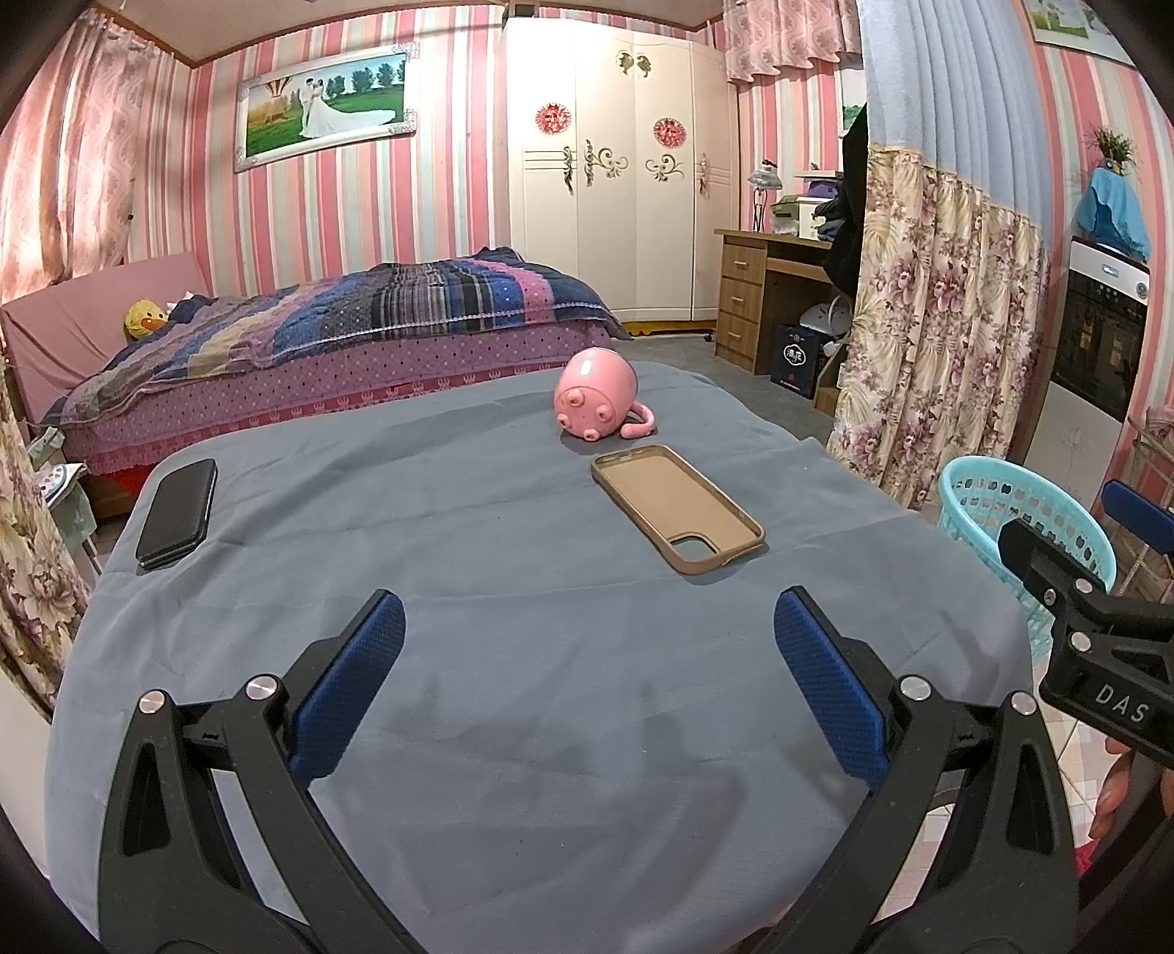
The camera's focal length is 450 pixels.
How wide must the gripper open to fit around the pink pig mug? 3.2 inches.
Which is the far one, the turquoise perforated plastic basket or the white wardrobe? The white wardrobe.
Compute the depth of the striped quilt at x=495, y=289 in camera coordinates. 49.0 inches.
